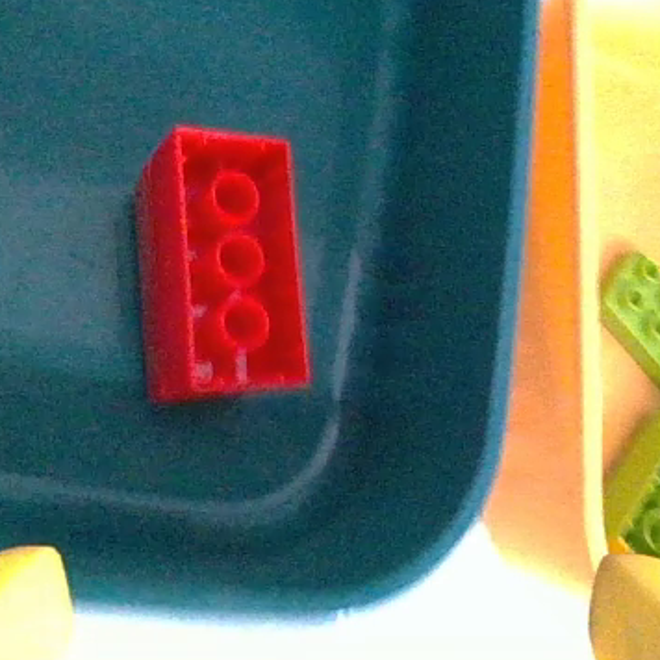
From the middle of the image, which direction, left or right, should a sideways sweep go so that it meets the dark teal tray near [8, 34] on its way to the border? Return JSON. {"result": "left"}
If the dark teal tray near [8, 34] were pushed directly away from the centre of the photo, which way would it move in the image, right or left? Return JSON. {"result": "left"}
